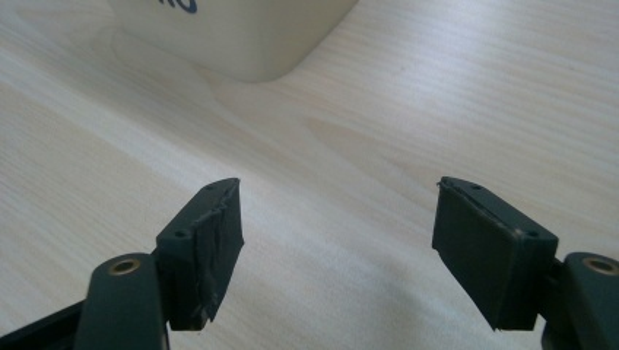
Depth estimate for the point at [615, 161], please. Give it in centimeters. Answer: approx. 16 centimeters
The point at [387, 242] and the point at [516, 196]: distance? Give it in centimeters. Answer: approx. 7 centimeters
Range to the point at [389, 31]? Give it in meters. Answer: approx. 0.21 meters
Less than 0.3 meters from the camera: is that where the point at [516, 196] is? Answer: yes
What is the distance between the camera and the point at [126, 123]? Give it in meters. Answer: approx. 0.17 meters
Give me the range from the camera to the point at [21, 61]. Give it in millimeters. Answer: approx. 205 millimeters
